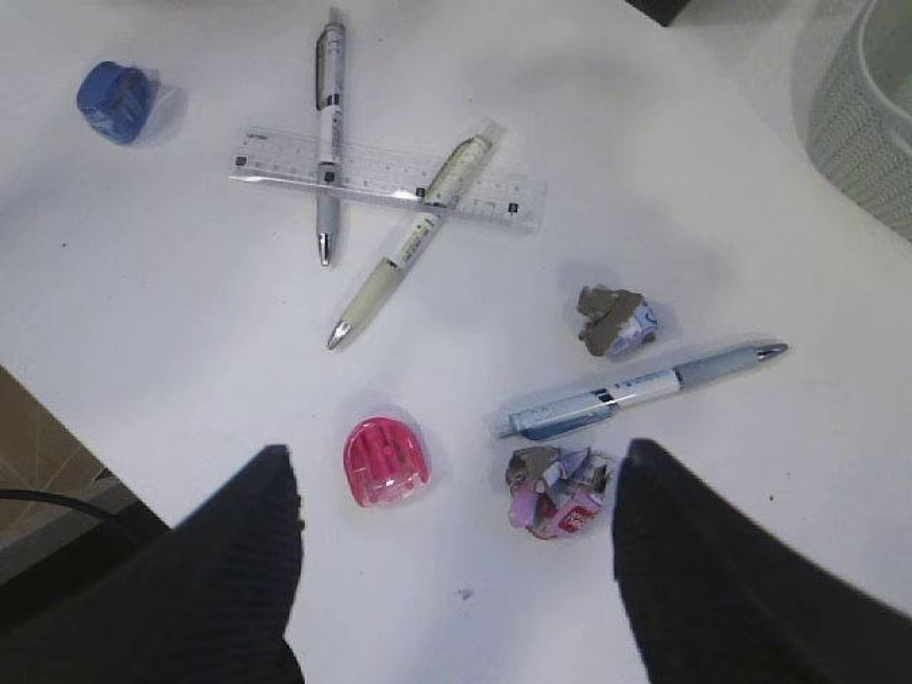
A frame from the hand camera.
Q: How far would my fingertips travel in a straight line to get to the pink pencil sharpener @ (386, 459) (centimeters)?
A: 22.2 cm
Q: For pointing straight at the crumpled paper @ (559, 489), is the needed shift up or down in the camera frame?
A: Down
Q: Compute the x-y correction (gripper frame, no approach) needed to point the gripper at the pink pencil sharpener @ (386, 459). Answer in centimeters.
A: 2.8 cm to the left, 12.9 cm down
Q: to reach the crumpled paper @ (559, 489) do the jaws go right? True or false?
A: True
